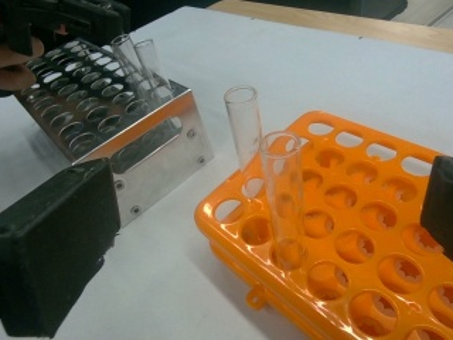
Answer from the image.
> Give the 3D distance separating the test tube at pixel (279,143) and the orange rack at pixel (378,286). In cm, please. Round it.
About 8cm apart.
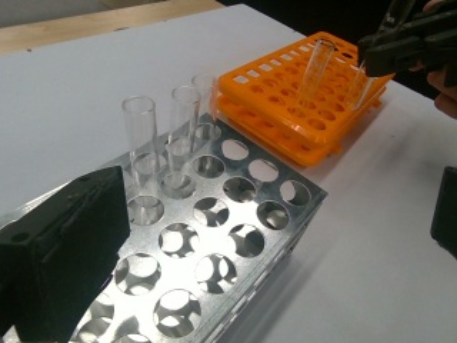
> Give the 3D distance separating the test tube at pixel (139,105) and the orange rack at pixel (303,130). In cm, please. Round it.
About 16cm apart.
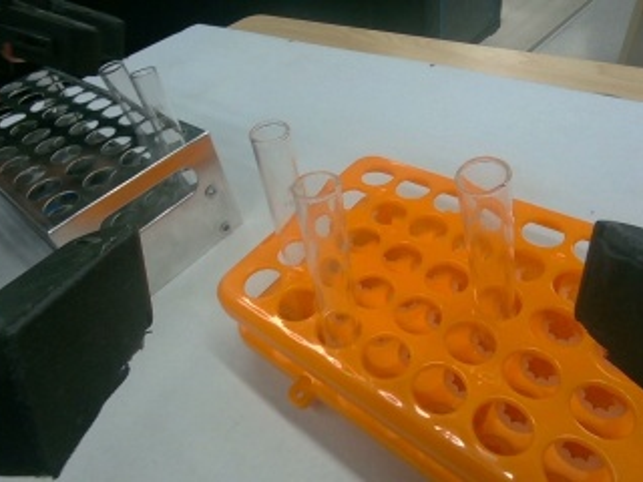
> Give the 3D distance separating the orange rack at pixel (499,402) and the test tube at pixel (483,175). In cm, please. Round it.
About 8cm apart.
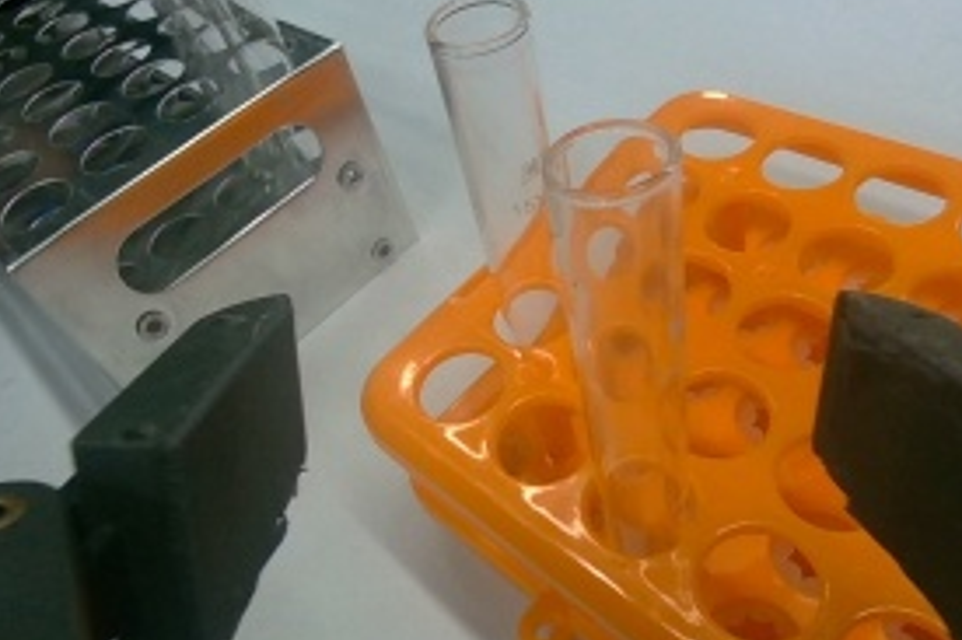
> Give the 3D distance separating the test tube at pixel (613,166) and the orange rack at pixel (771,627). In cm, please. Round it.
About 7cm apart.
